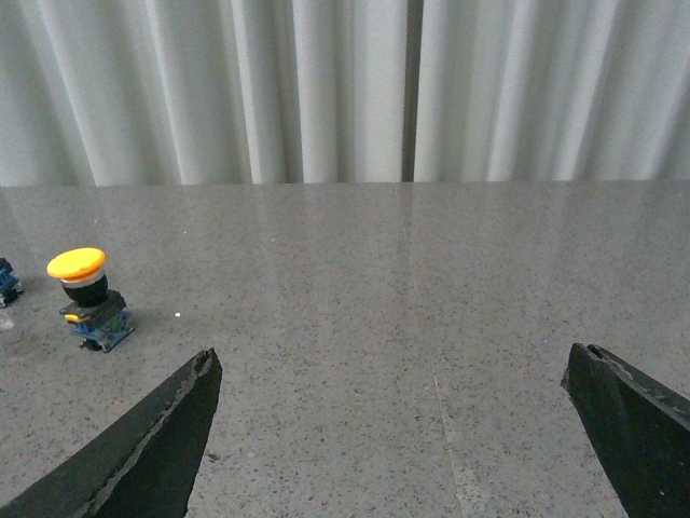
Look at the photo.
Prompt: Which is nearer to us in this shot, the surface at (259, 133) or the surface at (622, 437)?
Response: surface at (622, 437)

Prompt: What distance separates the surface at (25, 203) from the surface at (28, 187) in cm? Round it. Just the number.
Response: 8

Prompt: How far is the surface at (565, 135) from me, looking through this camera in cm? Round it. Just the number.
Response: 67

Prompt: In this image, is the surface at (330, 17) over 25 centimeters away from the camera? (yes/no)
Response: yes

